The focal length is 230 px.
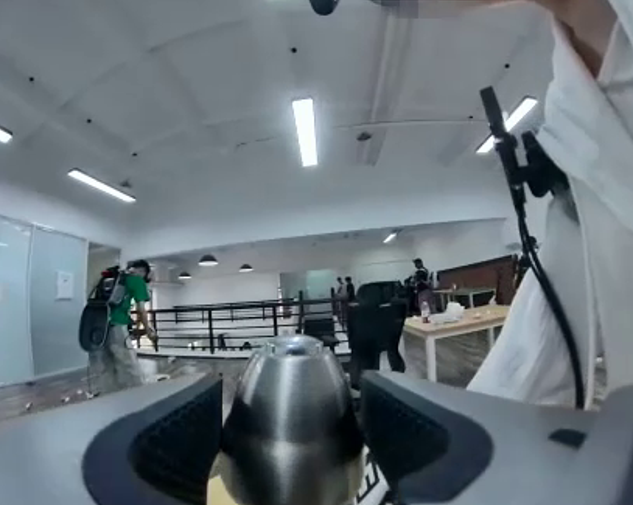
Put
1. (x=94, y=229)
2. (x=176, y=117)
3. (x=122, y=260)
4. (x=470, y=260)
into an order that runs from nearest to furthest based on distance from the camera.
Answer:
(x=176, y=117) → (x=94, y=229) → (x=122, y=260) → (x=470, y=260)

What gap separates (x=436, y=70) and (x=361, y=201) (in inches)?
91.92

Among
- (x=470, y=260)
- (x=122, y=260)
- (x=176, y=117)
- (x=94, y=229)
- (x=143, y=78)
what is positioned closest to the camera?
(x=143, y=78)

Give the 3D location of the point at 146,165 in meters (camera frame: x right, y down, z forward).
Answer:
(-3.197, -1.706, 3.662)

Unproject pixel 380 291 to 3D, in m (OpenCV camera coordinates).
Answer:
(0.453, 0.273, 1.639)

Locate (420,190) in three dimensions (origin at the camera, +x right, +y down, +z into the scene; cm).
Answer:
(194.6, -115.1, 418.1)

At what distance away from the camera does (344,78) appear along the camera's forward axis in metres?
2.609

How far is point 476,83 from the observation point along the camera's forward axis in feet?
8.181

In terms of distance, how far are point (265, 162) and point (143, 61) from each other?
2.613m

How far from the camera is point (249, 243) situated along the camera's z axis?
13.695 ft

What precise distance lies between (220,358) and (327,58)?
16.325ft

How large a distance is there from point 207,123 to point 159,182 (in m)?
2.133

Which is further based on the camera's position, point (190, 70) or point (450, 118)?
point (450, 118)

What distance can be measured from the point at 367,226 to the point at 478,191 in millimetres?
2397

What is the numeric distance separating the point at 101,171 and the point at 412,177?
584.3cm

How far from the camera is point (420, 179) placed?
4223 millimetres

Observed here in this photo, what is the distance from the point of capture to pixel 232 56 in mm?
2117

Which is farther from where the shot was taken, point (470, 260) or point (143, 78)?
point (470, 260)

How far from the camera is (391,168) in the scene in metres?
4.272

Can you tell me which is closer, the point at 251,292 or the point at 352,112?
the point at 352,112

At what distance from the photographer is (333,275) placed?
205.95 inches

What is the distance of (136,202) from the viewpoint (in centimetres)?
425.2

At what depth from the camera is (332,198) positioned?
4.173 m
